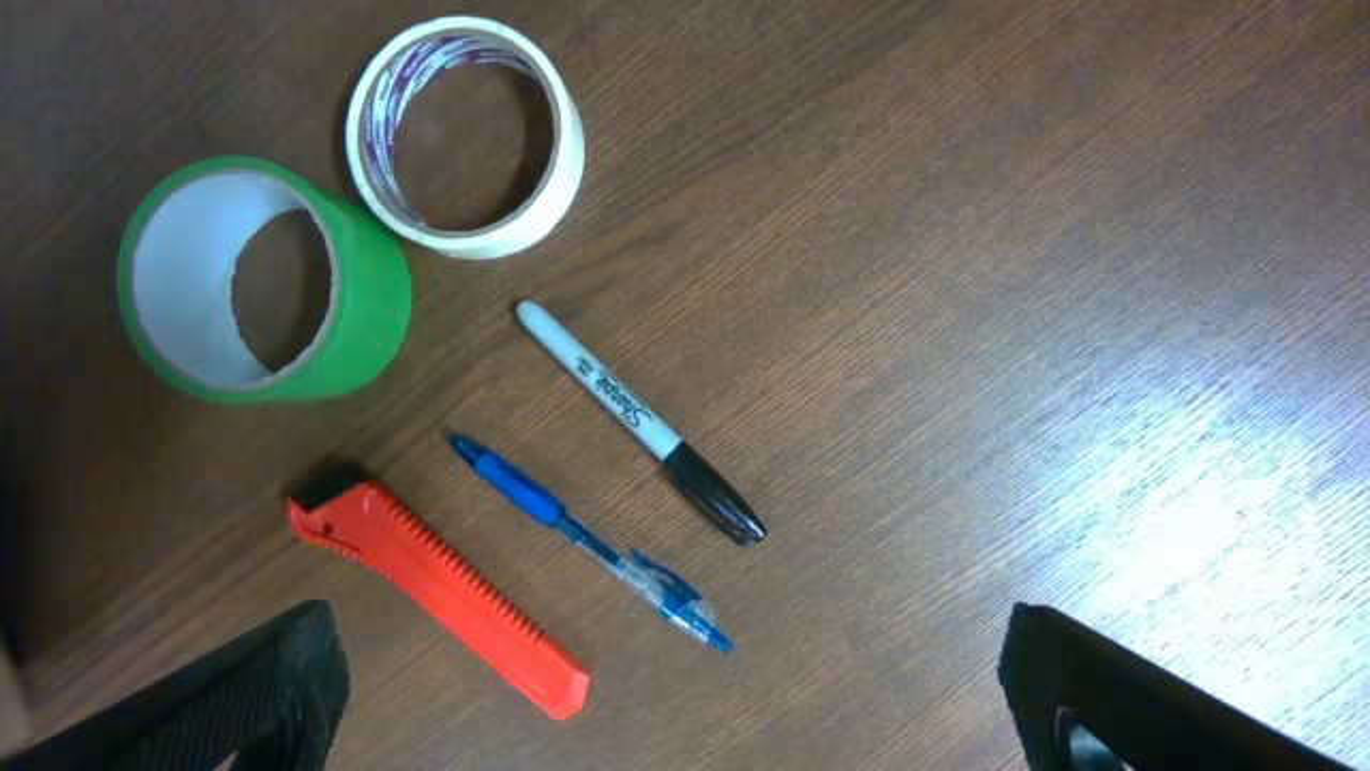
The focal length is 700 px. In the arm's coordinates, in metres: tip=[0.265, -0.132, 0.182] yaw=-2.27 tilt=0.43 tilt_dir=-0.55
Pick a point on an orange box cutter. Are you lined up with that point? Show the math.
Orange box cutter: pixel (349, 517)
Where the gripper would land: (712, 472)
Gap right in the picture ≈ -0.148 m
Gap up in the picture ≈ -0.020 m
Picture right, in the arm's axes = (cos(yaw), sin(yaw)) = (cos(-2.27), sin(-2.27)) = (-0.644, -0.765)
Picture up, in the arm's axes = (-sin(yaw), cos(yaw)) = (0.765, -0.644)
Move = gap right × picture right + gap up × picture up = -0.148 × (-0.644, -0.765) + (-0.020) × (0.765, -0.644) = (0.080, 0.126) m
Target = tip + move = (0.265, -0.132) + (0.080, 0.126) = (0.345, -0.006) m
Distance to move = √(0.080² + 0.126²) = 0.149 m
Lined up (within 0.02 m)? 0.149 ≥ 0.02, so no
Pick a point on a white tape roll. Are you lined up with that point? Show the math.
White tape roll: pixel (454, 41)
Where the gripper would land: (712, 472)
Gap right in the picture ≈ -0.102 m
Gap up in the picture ≈ 0.171 m
Picture right, in the arm's axes = (cos(yaw), sin(yaw)) = (cos(-2.27), sin(-2.27)) = (-0.644, -0.765)
Picture up, in the arm's axes = (-sin(yaw), cos(yaw)) = (0.765, -0.644)
Move = gap right × picture right + gap up × picture up = -0.102 × (-0.644, -0.765) + 0.171 × (0.765, -0.644) = (0.197, -0.032) m
Target = tip + move = (0.265, -0.132) + (0.197, -0.032) = (0.462, -0.164) m
Distance to move = √(0.197² + (-0.032)²) = 0.200 m
Lined up (within 0.02 m)? 0.200 ≥ 0.02, so no
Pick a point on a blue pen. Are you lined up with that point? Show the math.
Blue pen: pixel (649, 579)
Where the gripper would land: (712, 472)
Gap right in the picture ≈ -0.025 m
Gap up in the picture ≈ -0.045 m
Picture right, in the arm's axes = (cos(yaw), sin(yaw)) = (cos(-2.27), sin(-2.27)) = (-0.644, -0.765)
Picture up, in the arm's axes = (-sin(yaw), cos(yaw)) = (0.765, -0.644)
Move = gap right × picture right + gap up × picture up = -0.025 × (-0.644, -0.765) + (-0.045) × (0.765, -0.644) = (-0.018, 0.048) m
Target = tip + move = (0.265, -0.132) + (-0.018, 0.048) = (0.247, -0.084) m
Distance to move = √((-0.018)² + 0.048²) = 0.051 m
Lined up (within 0.02 m)? 0.051 ≥ 0.02, so no
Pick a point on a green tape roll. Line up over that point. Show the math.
Green tape roll: pixel (210, 204)
Where the gripper would land: (712, 472)
Gap right in the picture ≈ -0.193 m
Gap up in the picture ≈ 0.103 m
Picture right, in the arm's axes = (cos(yaw), sin(yaw)) = (cos(-2.27), sin(-2.27)) = (-0.644, -0.765)
Picture up, in the arm's axes = (-sin(yaw), cos(yaw)) = (0.765, -0.644)
Move = gap right × picture right + gap up × picture up = -0.193 × (-0.644, -0.765) + 0.103 × (0.765, -0.644) = (0.203, 0.081) m
Target = tip + move = (0.265, -0.132) + (0.203, 0.081) = (0.468, -0.051) m
Distance to move = √(0.203² + 0.081²) = 0.219 m
Lined up to begin with (within 0.02 m)? 0.219 ≥ 0.02, so no
